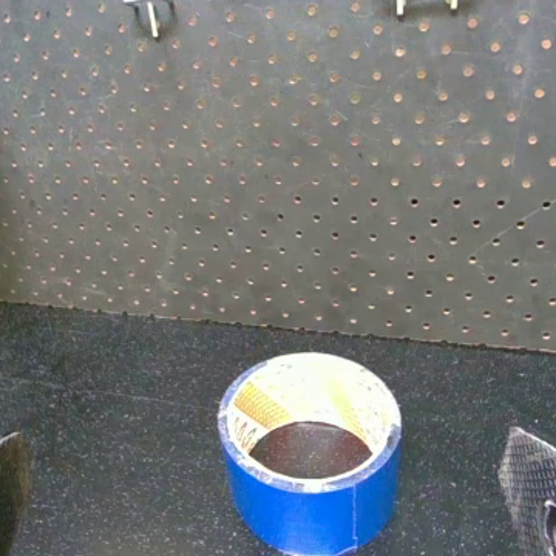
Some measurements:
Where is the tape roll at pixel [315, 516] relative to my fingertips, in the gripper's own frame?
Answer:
Go 20 millimeters to the right, 123 millimeters down and 75 millimeters forward.
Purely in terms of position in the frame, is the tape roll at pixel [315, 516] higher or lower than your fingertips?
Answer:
In the frame, the tape roll at pixel [315, 516] appears lower than the fingertips.
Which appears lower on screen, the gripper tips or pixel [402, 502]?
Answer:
Pixel [402, 502] is lower in the frame.
